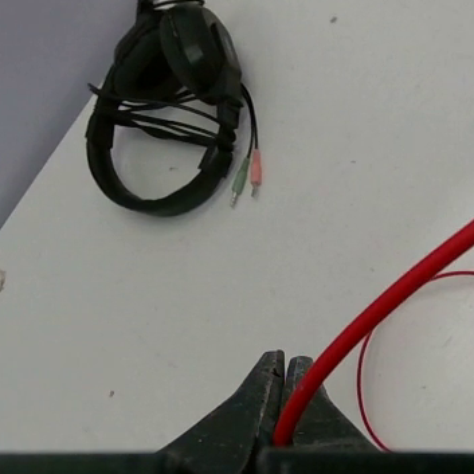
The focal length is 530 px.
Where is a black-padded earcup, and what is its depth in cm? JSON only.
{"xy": [144, 75], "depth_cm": 49.3}
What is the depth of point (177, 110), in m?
0.518
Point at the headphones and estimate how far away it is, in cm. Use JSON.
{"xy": [176, 58], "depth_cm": 44.9}
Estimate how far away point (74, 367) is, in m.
0.540
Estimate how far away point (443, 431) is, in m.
0.373
